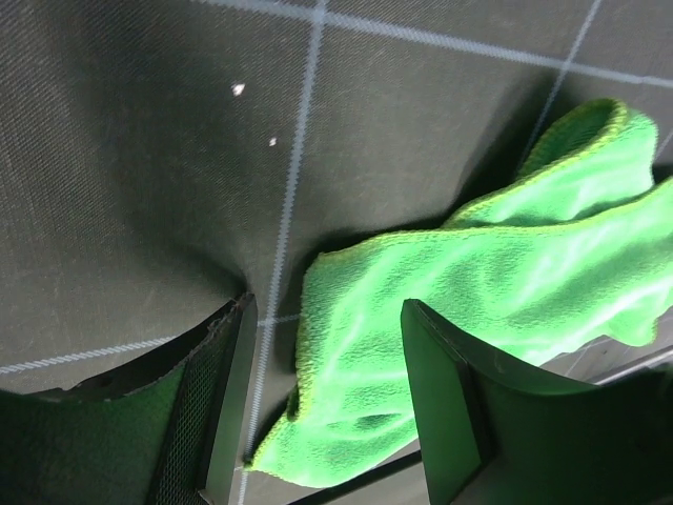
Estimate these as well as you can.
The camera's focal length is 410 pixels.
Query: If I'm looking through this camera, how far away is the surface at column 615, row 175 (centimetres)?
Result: Its depth is about 17.8 cm.
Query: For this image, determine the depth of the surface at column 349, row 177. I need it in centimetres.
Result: Looks like 14.0 cm.
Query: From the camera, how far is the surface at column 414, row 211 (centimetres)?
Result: Looks like 16.4 cm.
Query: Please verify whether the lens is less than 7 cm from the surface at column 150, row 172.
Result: no
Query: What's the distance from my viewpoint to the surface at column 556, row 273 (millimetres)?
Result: Close to 193 mm.
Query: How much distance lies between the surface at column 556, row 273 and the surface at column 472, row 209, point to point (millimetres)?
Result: That's roughly 62 mm.
